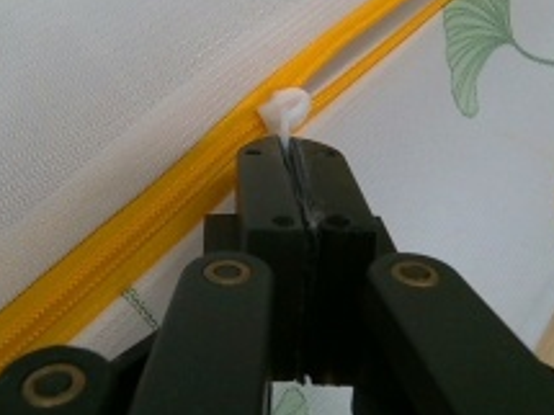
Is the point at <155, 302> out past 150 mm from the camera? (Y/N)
N
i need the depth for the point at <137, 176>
118 mm
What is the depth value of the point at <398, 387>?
70 mm
